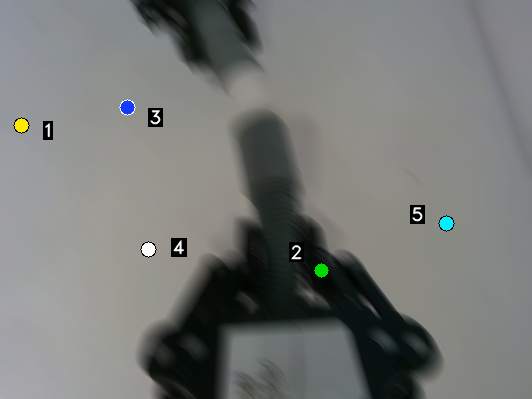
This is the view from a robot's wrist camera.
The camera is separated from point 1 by 23 centimetres.
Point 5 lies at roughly 28 centimetres from the camera.
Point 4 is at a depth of 23 centimetres.
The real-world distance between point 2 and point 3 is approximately 20 centimetres.
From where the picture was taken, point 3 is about 25 centimetres away.
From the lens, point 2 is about 15 centimetres away.
